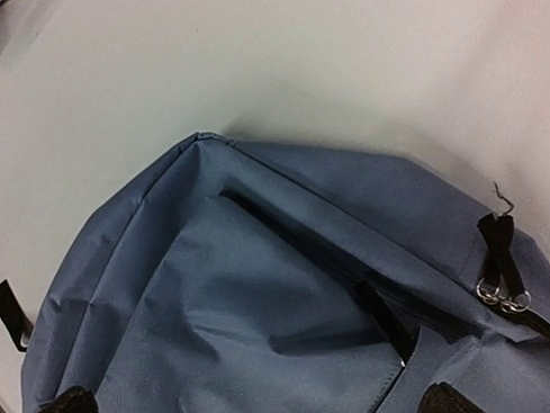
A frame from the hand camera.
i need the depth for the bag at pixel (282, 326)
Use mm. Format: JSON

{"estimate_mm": 199}

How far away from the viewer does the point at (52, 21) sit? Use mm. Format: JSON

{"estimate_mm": 331}

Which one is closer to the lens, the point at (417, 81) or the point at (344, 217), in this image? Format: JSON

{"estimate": "point at (344, 217)"}

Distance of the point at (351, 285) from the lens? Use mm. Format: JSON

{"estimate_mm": 203}

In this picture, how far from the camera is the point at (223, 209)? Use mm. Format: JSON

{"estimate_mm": 214}

